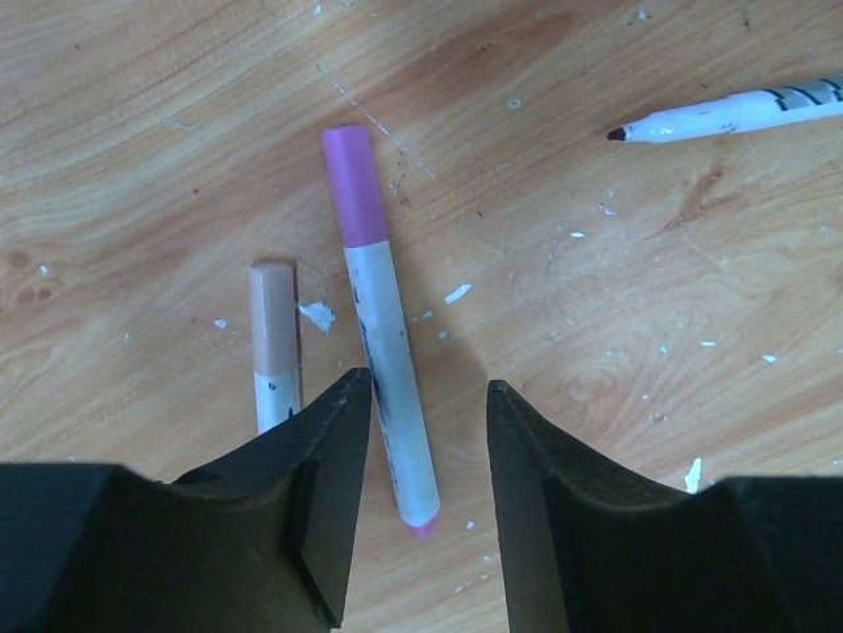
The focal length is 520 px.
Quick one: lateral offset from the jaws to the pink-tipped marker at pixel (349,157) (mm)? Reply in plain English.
The TCP must translate sideways to align with the pink-tipped marker at pixel (349,157), by 21 millimeters to the left.

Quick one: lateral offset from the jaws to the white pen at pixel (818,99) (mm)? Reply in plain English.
The TCP must translate sideways to align with the white pen at pixel (818,99), by 100 millimeters to the right.

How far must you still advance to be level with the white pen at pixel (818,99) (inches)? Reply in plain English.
The forward distance from the fingertips along the tool axis to the white pen at pixel (818,99) is 1.9 inches.

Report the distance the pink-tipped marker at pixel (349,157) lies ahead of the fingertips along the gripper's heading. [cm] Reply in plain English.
The axial distance from the jaws to the pink-tipped marker at pixel (349,157) is 3.8 centimeters.

